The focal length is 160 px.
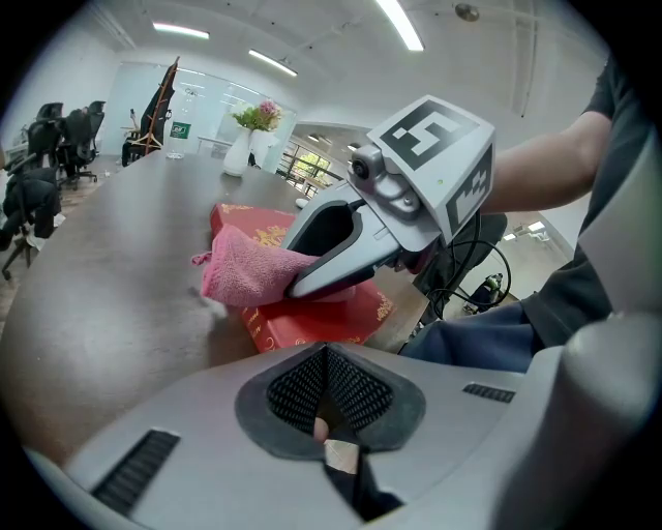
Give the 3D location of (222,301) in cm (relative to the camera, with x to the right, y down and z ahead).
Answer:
(-8.2, 3.0, 10.7)

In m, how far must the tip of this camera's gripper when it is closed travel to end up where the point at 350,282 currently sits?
0.04

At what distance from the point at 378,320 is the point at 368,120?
3.73 m

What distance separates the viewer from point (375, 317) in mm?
169

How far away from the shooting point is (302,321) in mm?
124

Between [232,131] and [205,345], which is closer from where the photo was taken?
[205,345]

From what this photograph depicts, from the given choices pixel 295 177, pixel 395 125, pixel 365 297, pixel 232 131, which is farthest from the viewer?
pixel 295 177

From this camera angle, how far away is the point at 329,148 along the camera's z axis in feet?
13.99

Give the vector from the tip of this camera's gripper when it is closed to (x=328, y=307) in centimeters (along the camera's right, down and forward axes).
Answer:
(-0.8, -1.0, 4.1)

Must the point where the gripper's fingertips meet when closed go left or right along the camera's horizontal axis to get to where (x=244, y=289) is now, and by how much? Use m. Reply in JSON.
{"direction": "left", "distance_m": 0.073}

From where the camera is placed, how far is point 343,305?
163mm

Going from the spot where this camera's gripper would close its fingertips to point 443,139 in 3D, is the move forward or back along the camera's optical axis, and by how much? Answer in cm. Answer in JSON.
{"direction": "back", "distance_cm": 3.1}

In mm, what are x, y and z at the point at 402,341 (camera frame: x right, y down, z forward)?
(127, 131, 234)

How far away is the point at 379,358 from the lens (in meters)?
0.06

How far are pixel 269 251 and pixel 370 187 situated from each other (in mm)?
104

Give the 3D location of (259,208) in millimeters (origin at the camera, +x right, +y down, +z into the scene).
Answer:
(-123, -99, 257)

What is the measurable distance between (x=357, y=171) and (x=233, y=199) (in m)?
0.38

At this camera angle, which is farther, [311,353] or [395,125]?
[395,125]

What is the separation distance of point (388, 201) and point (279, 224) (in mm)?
187

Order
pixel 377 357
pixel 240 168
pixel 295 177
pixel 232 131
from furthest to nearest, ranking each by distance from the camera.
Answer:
pixel 295 177
pixel 232 131
pixel 240 168
pixel 377 357

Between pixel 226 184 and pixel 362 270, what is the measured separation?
1.785 ft

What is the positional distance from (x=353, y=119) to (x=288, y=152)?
280.1 cm

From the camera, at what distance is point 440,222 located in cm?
9.5

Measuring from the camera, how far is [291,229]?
155 mm

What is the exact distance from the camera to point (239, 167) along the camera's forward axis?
1.726 ft

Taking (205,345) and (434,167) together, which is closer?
(434,167)

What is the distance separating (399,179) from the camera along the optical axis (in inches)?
4.47
